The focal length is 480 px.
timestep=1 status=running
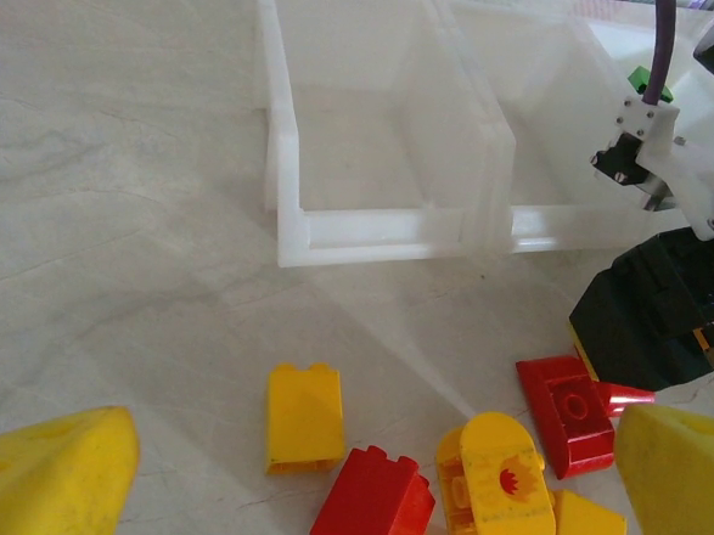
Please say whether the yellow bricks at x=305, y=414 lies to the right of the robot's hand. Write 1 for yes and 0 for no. 0
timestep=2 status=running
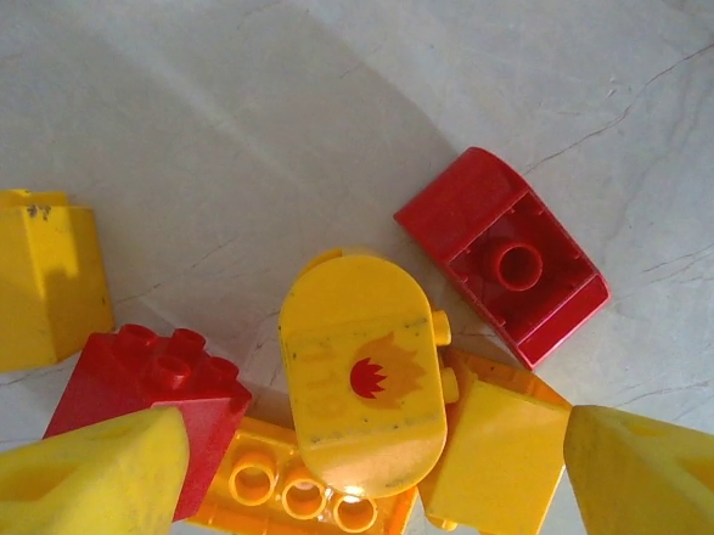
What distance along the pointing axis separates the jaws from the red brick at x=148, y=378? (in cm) 1.8 centimetres
